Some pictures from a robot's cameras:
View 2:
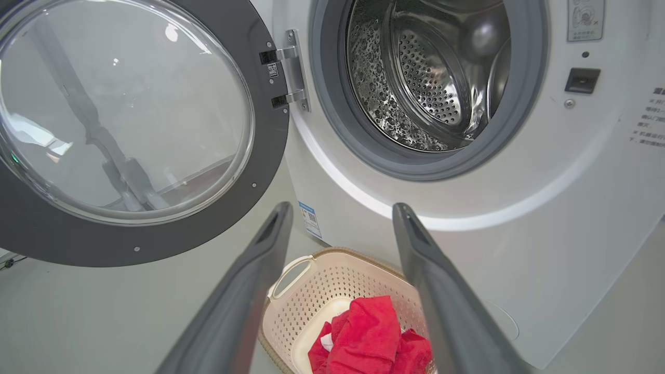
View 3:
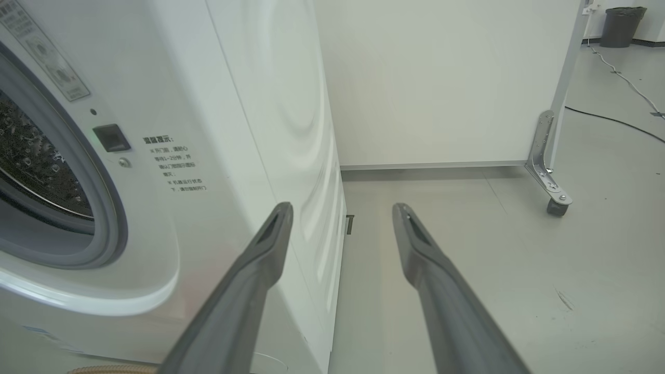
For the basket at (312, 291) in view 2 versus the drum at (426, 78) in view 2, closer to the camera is the basket.
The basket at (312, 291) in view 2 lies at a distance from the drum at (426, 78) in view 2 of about 579 mm.
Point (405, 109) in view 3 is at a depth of 699 mm.
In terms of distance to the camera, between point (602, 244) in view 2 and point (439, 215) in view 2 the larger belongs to point (439, 215) in view 2.
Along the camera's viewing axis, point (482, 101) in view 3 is 655 mm out.
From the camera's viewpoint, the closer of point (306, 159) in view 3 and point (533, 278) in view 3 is point (306, 159) in view 3.
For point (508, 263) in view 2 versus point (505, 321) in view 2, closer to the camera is point (508, 263) in view 2.
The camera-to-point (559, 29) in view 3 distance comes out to 531 mm.
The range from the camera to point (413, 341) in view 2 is 409 mm.
